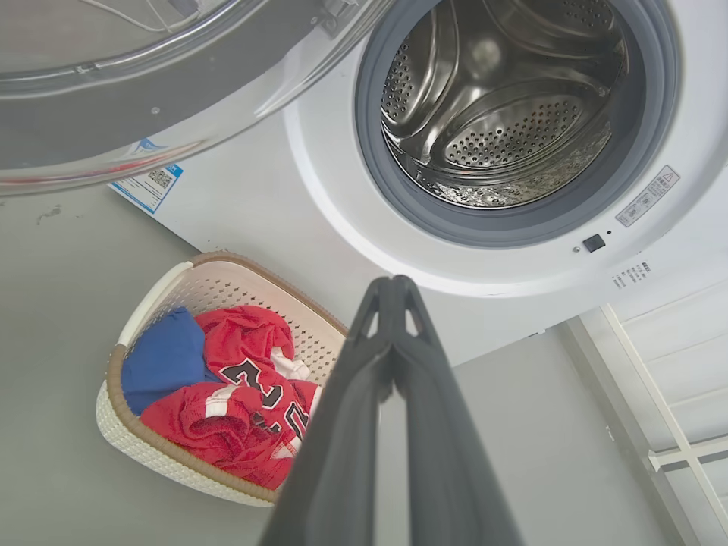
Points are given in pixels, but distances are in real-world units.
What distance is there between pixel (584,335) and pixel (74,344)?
Best guess: 77.4in.
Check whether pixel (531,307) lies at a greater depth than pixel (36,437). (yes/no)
yes
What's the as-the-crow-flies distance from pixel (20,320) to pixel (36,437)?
Just about 5.2in.
